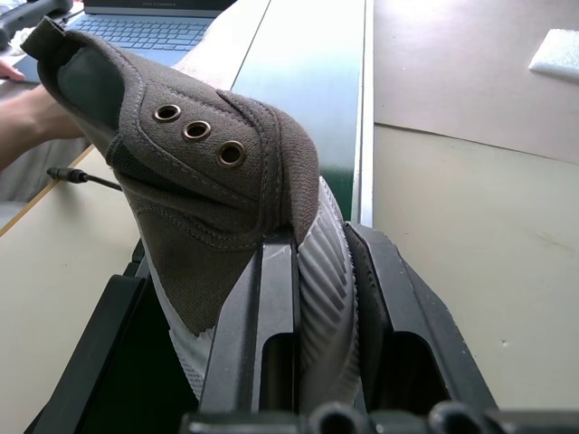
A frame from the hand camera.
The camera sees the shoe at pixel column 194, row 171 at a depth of 9.2 cm.
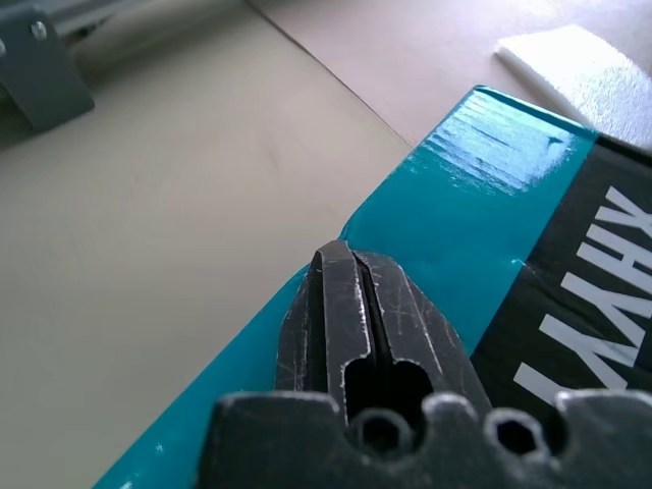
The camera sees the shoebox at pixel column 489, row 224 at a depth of 12.6 cm.
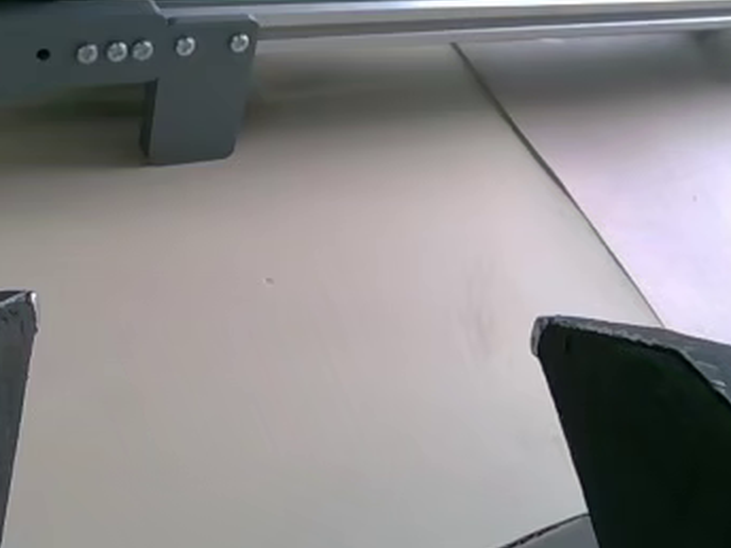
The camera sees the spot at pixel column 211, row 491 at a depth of 23.5 cm.
